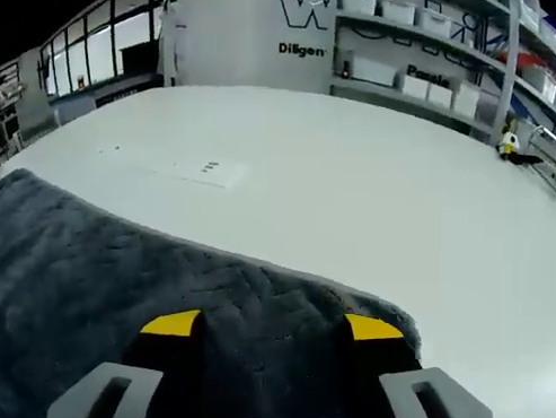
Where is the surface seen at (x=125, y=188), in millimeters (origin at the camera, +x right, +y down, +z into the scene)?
(-179, -24, 240)

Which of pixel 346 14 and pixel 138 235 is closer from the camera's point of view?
pixel 138 235

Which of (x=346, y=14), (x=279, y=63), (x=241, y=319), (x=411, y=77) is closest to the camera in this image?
(x=241, y=319)

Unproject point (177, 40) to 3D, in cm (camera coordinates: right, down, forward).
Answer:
(-101.2, -175.7, 185.6)

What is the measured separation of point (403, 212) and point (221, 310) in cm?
20.5

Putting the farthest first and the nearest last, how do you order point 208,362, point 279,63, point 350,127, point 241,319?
point 279,63, point 350,127, point 241,319, point 208,362

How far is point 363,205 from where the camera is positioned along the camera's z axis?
24.1cm

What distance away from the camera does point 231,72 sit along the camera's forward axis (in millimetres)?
2228

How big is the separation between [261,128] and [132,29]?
4165 millimetres

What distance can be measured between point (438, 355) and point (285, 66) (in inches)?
99.95

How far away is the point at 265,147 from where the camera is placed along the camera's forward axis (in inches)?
13.41

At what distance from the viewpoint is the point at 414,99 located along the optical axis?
1582mm

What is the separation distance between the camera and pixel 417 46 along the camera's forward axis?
1608mm

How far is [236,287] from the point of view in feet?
0.50

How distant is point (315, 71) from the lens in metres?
2.08

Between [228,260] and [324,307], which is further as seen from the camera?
[228,260]

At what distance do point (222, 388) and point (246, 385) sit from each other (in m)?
0.01

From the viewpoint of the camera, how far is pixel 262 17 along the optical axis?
184.3 centimetres

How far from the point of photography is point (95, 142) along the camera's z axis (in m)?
0.36

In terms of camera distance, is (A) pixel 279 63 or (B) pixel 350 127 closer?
(B) pixel 350 127

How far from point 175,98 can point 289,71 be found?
1.89 meters

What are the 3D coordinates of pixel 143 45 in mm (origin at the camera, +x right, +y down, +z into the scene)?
(-1914, -2388, 2458)

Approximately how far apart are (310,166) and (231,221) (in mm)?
139
